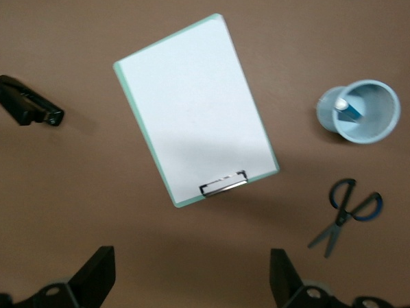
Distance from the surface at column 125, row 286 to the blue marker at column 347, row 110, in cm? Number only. 57.1
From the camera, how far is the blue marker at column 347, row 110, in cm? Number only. 38.9
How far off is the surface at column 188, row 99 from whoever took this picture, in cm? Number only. 50.3
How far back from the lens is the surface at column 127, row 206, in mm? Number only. 560
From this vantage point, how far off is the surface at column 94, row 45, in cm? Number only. 51.4
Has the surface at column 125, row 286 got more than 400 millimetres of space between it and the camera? yes
